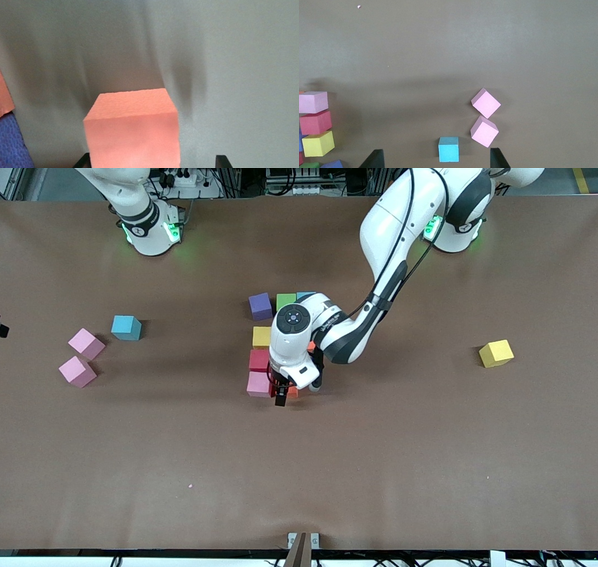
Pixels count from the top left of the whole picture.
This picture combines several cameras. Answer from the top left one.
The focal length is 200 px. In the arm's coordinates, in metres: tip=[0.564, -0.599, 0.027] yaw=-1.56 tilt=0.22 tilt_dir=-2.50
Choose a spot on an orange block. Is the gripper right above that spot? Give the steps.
Orange block: at (133, 144)
Where the gripper would land: (153, 142)
Gap right in the image ≈ -0.015 m
Gap up in the image ≈ 0.040 m
Image right, in the arm's axes = (cos(yaw), sin(yaw)) = (cos(-1.56), sin(-1.56)) = (0.011, -1.000)
Image up, in the arm's axes = (-sin(yaw), cos(yaw)) = (1.000, 0.011)
Move = gap right × image right + gap up × image up = -0.015 × (0.011, -1.000) + 0.040 × (1.000, 0.011) = (0.040, 0.015) m
Target = tip + move = (0.564, -0.599) + (0.040, 0.015) = (0.604, -0.584) m
Length of the move = √(0.040² + 0.015²) = 0.043 m
Lined up (within 0.02 m)? 0.043 ≥ 0.02, so no
